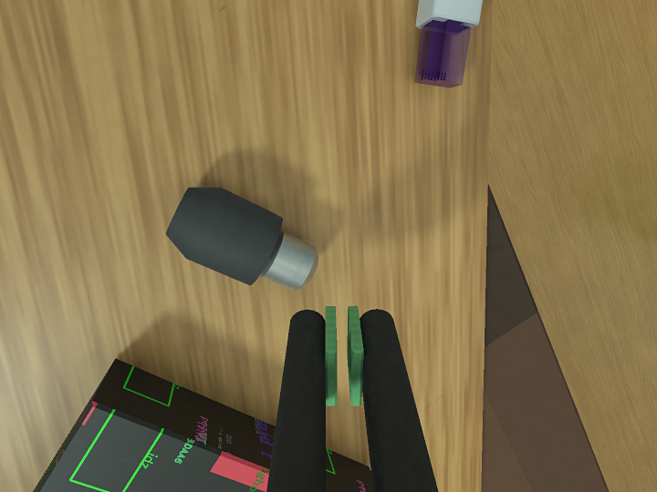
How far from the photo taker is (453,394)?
15.0 cm

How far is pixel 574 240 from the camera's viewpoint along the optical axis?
1.097 m

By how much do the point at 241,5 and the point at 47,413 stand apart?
4.94 inches

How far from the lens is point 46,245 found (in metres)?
0.109

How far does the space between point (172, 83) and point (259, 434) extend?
4.09 inches

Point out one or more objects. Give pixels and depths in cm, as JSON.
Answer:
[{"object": "plug", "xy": [239, 239], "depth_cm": 10.0}]

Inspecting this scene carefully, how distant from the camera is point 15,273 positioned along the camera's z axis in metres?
0.109

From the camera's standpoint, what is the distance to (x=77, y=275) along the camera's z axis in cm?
11.2

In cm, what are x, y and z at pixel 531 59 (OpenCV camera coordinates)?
(47.0, -43.2, 95.5)

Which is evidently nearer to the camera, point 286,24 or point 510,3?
point 286,24

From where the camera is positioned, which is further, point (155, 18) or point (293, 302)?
point (293, 302)

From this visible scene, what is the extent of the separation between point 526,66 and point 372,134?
1.021 metres

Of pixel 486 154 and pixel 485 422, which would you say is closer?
pixel 486 154

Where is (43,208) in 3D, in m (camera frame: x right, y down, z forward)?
(-0.074, -0.010, 0.107)

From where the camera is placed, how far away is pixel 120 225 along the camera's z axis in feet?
0.368

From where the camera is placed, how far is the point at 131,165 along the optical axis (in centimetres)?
10.9

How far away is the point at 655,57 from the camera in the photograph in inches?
40.48

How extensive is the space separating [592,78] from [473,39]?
44.03 inches
